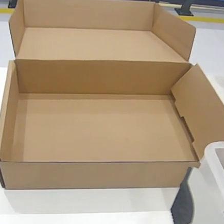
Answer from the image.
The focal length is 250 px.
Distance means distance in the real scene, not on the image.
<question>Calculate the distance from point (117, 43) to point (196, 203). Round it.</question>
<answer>Approx. 0.47 metres.</answer>
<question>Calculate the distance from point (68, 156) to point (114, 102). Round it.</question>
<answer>Approx. 0.15 metres.</answer>
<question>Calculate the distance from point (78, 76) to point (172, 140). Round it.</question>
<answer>Approx. 0.19 metres.</answer>
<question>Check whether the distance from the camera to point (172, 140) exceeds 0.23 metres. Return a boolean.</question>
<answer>True</answer>
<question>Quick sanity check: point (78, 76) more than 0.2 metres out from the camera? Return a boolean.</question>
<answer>True</answer>
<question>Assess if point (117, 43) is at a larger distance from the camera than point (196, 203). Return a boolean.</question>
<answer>True</answer>
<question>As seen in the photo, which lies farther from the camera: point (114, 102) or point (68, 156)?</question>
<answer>Point (114, 102).</answer>
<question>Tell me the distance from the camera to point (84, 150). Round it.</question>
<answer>Approx. 0.37 metres.</answer>
